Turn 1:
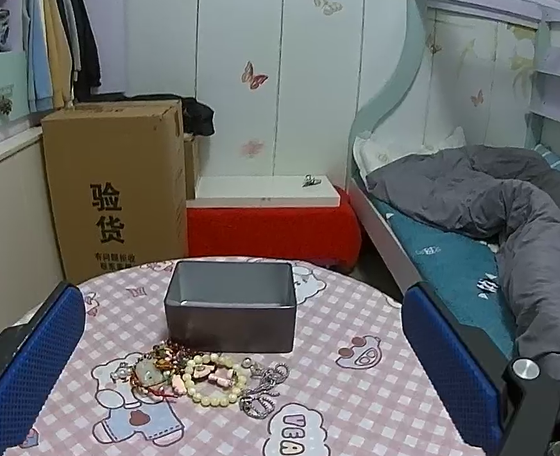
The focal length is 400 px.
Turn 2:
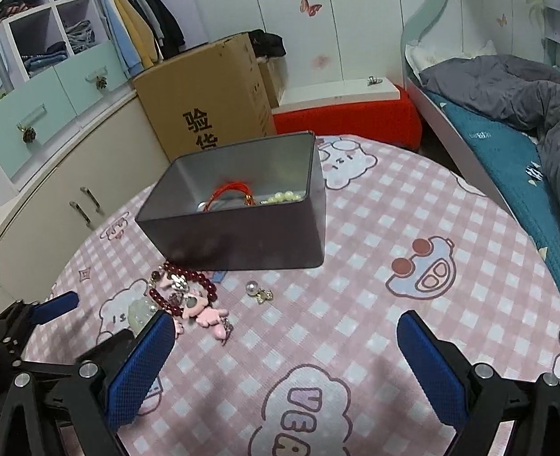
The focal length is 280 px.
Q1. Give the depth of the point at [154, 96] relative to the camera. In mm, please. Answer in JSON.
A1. {"result_mm": 943}

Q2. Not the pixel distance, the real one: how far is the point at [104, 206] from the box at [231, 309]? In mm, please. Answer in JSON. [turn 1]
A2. {"result_mm": 994}

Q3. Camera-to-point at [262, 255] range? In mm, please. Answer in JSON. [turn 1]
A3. {"result_mm": 1782}

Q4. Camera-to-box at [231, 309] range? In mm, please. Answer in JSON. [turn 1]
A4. {"result_mm": 417}

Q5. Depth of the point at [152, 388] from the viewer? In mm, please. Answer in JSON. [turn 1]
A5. {"result_mm": 377}

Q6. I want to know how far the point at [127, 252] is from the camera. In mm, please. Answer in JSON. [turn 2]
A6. {"result_mm": 289}

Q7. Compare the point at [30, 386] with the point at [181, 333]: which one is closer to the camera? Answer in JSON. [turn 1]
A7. {"result": "point at [30, 386]"}

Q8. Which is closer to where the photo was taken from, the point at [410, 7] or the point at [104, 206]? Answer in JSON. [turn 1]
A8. {"result": "point at [104, 206]"}

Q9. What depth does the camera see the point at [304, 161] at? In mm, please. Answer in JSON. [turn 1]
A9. {"result_mm": 1990}

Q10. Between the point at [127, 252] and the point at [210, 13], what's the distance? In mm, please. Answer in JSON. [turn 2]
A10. {"result_mm": 1596}

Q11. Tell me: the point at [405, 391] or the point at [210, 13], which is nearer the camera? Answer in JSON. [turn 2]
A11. {"result": "point at [405, 391]"}

